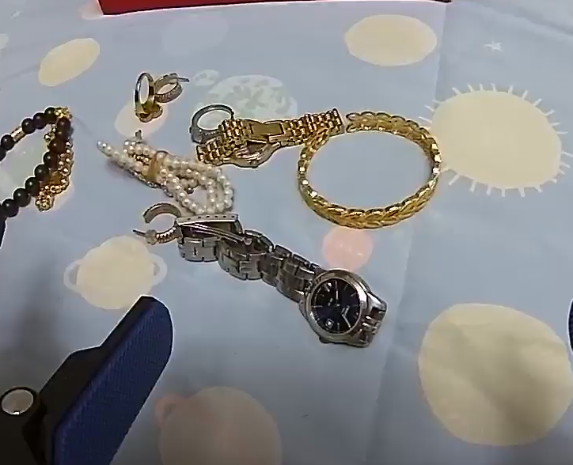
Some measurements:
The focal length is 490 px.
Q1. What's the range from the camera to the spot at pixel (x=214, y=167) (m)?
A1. 0.211

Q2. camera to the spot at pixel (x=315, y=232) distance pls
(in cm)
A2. 18.7

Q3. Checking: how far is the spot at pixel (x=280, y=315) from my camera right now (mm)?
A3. 171

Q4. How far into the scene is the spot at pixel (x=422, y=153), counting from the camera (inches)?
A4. 7.9

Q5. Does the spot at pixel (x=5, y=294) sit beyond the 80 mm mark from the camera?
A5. Yes.

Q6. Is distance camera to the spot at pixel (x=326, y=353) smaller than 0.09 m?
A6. No.

